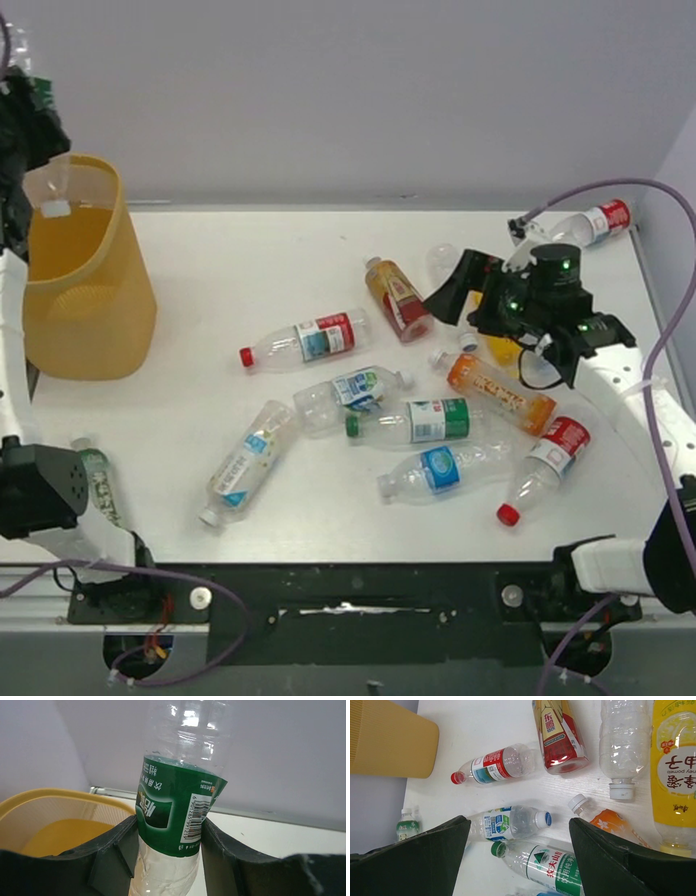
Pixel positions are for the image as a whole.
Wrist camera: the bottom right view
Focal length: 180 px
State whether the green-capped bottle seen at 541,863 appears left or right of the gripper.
Right.

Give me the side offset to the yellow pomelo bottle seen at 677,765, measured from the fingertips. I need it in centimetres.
Right 17.7 cm.

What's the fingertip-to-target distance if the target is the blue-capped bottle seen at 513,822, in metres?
0.169 m.

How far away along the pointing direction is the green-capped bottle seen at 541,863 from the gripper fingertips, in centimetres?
1.8 cm.

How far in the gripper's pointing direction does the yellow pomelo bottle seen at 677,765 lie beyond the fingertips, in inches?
2.8 in.

